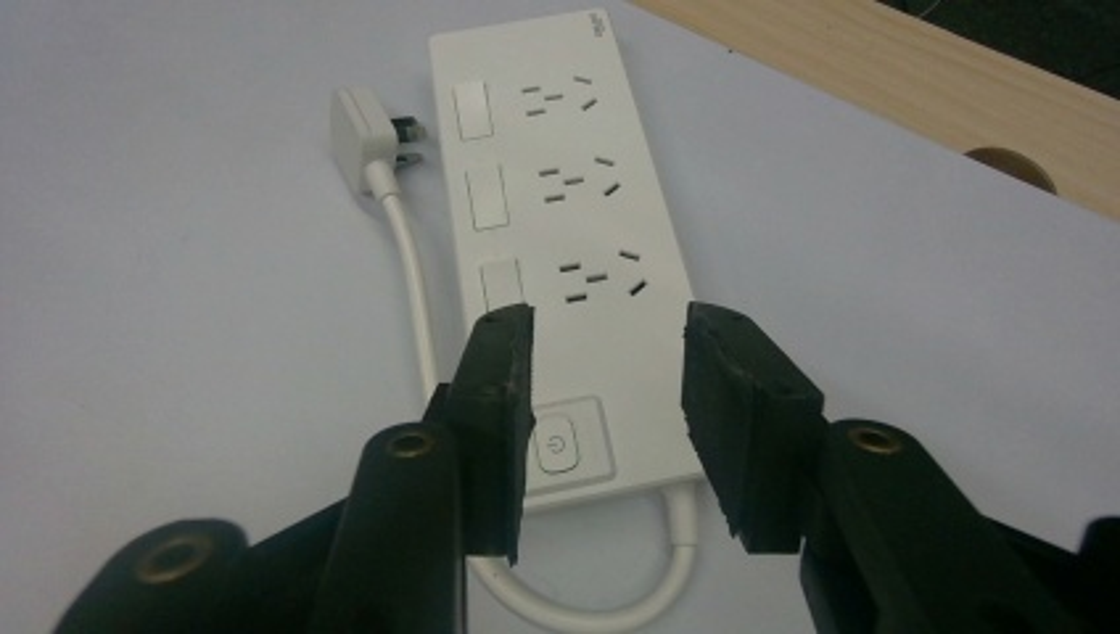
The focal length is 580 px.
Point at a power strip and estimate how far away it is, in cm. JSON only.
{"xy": [566, 239], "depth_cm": 22.2}
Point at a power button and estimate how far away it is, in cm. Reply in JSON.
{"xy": [553, 437], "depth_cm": 19.3}
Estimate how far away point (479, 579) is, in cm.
19.8
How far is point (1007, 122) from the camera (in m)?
0.291
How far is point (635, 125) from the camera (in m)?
0.242
